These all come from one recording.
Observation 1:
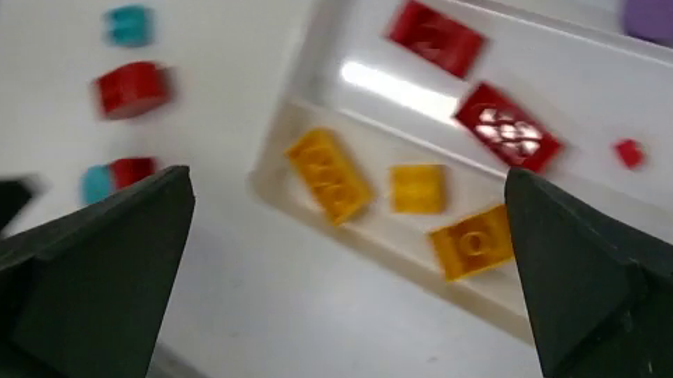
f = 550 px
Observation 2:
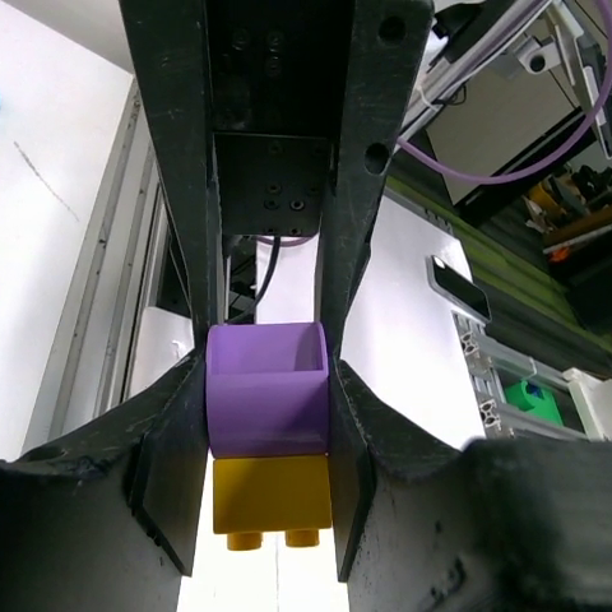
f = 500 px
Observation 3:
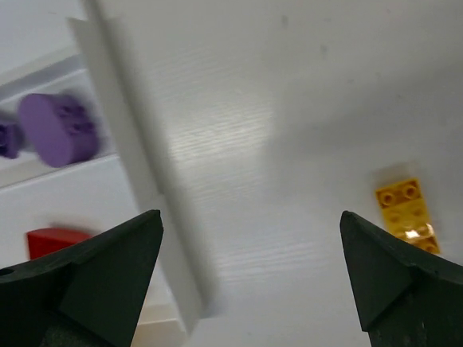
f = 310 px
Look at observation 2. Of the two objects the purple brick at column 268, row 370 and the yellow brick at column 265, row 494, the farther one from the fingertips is the yellow brick.
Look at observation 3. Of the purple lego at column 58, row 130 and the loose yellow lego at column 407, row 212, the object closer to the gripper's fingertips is the loose yellow lego.
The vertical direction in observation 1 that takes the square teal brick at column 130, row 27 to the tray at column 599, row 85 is down.
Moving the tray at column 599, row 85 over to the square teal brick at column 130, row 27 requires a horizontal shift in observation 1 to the left.
